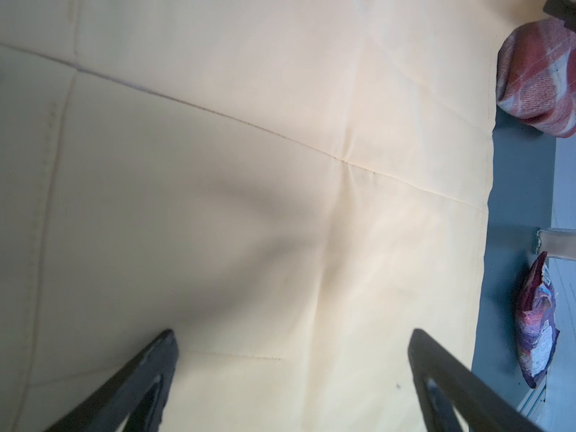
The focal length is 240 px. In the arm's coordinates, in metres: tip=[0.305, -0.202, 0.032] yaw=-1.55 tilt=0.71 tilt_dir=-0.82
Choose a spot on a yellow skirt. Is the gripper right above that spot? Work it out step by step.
Yellow skirt: pixel (211, 188)
Where the gripper would land: (257, 320)
Gap right in the image ≈ -0.022 m
Gap up in the image ≈ 0.059 m
Image right, in the arm's axes = (cos(yaw), sin(yaw)) = (cos(-1.55), sin(-1.55)) = (0.021, -1.000)
Image up, in the arm's axes = (-sin(yaw), cos(yaw)) = (1.000, 0.021)
Move = gap right × image right + gap up × image up = -0.022 × (0.021, -1.000) + 0.059 × (1.000, 0.021) = (0.059, 0.023) m
Target = tip + move = (0.305, -0.202) + (0.059, 0.023) = (0.364, -0.179) m
Distance to move = √(0.059² + 0.023²) = 0.063 m
Lined up (within 0.02 m)? 0.063 ≥ 0.02, so no
